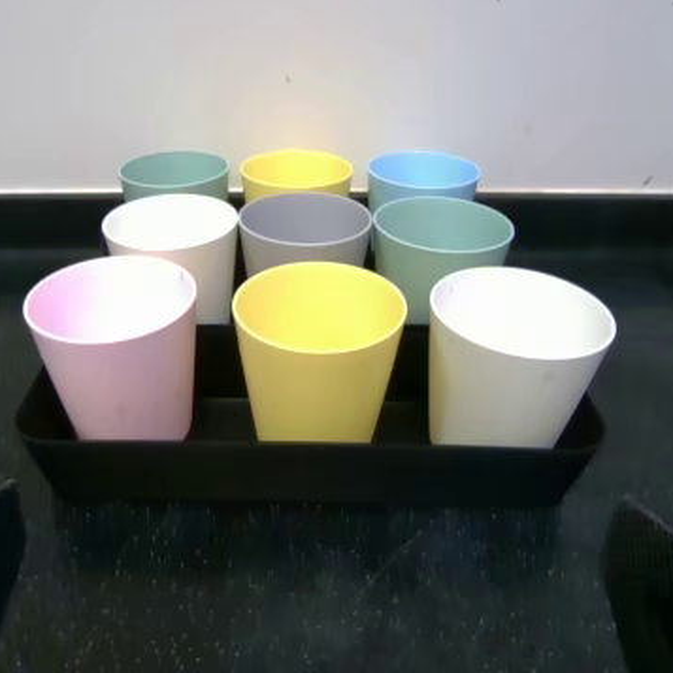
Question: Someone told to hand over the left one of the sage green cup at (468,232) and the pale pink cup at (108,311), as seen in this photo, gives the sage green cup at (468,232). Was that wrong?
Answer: yes

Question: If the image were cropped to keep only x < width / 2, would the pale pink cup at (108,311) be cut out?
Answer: no

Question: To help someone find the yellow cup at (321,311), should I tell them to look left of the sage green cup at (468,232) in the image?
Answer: yes

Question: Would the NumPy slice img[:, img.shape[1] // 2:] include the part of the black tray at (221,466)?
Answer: no

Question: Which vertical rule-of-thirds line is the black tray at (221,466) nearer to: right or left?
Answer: left

